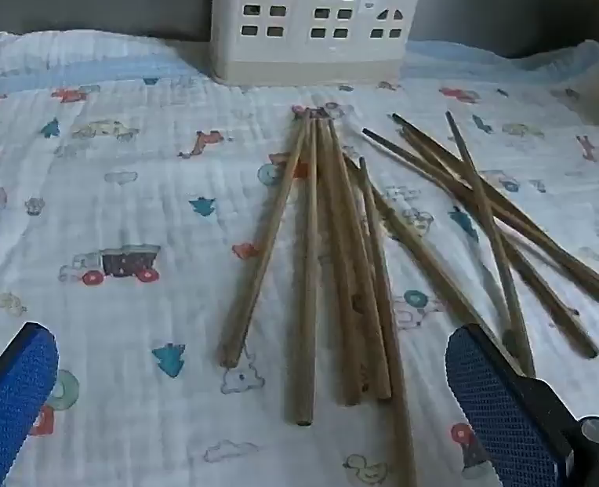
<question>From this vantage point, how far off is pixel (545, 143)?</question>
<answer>approx. 41.8 cm</answer>
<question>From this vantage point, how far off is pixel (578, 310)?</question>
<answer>approx. 27.3 cm</answer>
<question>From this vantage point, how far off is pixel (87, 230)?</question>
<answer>approx. 26.4 cm</answer>
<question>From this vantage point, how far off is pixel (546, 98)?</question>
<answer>approx. 50.1 cm</answer>
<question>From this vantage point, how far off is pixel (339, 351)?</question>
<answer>approx. 23.5 cm</answer>
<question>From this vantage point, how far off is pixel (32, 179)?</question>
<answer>approx. 28.6 cm</answer>
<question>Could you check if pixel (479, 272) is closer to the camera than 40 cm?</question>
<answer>yes</answer>
